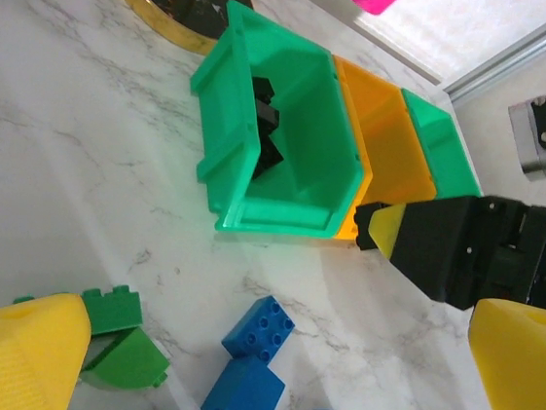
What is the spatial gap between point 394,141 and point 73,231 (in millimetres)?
343

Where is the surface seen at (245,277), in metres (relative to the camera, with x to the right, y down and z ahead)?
(-0.022, 0.058, 0.308)

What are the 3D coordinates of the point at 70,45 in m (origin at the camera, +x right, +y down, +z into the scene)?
(-0.155, -0.122, 0.288)

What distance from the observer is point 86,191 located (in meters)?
0.255

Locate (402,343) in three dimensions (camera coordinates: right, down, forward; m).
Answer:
(0.135, 0.144, 0.398)

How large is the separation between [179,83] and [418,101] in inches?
11.66

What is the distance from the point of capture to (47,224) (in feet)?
0.763

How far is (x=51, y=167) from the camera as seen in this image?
0.807 feet

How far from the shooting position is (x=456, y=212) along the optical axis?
0.197 metres

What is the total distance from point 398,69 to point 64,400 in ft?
2.360

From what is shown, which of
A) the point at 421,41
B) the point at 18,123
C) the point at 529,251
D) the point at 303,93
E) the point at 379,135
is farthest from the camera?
the point at 421,41

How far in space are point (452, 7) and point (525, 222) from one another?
0.616 metres

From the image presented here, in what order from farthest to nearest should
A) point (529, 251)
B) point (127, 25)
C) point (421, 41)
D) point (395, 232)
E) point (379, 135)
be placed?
point (421, 41) > point (379, 135) > point (127, 25) > point (395, 232) > point (529, 251)

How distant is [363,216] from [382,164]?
210 mm

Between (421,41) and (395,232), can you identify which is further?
(421,41)

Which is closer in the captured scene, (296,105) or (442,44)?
(296,105)

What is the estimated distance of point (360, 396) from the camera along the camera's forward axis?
1.100 feet

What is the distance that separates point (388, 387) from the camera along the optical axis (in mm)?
361

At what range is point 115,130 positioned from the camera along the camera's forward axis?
285 mm

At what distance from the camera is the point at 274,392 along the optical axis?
0.817 ft

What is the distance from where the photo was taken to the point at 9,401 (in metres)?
0.067

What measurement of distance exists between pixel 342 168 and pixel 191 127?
13.7 centimetres

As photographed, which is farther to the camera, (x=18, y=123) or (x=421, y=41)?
(x=421, y=41)
